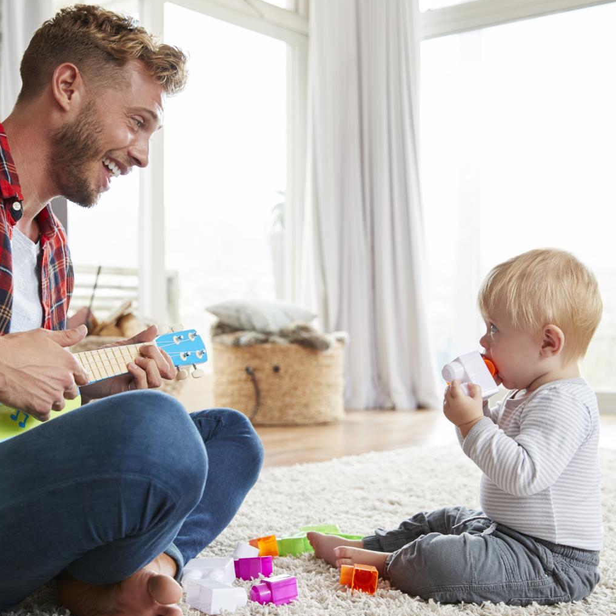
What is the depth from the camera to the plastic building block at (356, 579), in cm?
130.6
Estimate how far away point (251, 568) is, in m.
1.38
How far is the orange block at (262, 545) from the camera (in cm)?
151.9
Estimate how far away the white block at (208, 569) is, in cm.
134.6
